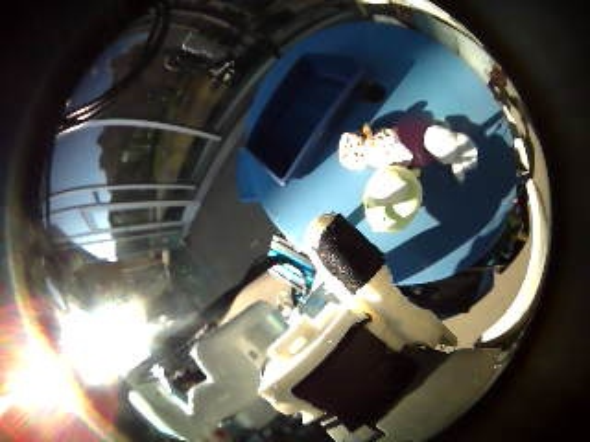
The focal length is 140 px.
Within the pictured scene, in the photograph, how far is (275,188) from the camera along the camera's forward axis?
1.634 feet

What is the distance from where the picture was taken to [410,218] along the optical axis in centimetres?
21.3

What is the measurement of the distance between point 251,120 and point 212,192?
6.917 ft

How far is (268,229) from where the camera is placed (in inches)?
62.51

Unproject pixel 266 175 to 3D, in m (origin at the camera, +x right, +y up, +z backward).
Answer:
(-0.107, 0.159, -0.517)

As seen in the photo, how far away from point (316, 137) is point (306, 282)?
473mm

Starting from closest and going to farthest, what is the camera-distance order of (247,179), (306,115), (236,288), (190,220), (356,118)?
(236,288)
(356,118)
(306,115)
(247,179)
(190,220)

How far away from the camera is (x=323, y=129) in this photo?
0.296 metres

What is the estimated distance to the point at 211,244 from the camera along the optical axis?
245.3 cm

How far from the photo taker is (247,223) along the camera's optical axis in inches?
69.79

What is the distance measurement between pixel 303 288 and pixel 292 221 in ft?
0.889

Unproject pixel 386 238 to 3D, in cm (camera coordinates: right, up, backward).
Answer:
(23.4, -5.4, -31.8)

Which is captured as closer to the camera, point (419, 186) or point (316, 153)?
point (419, 186)

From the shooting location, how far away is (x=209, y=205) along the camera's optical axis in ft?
7.738

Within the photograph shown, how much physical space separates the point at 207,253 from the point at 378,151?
3.226 meters

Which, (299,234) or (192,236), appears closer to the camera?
(299,234)

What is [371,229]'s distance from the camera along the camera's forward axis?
0.337 m

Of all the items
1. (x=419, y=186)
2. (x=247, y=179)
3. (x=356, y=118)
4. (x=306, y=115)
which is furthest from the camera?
(x=247, y=179)

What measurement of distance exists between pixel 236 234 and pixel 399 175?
201.9cm

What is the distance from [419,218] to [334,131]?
1.044 ft

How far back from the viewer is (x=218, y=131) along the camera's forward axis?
1.620m

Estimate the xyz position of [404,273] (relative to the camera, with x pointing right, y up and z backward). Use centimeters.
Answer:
(28.9, -14.7, -29.3)
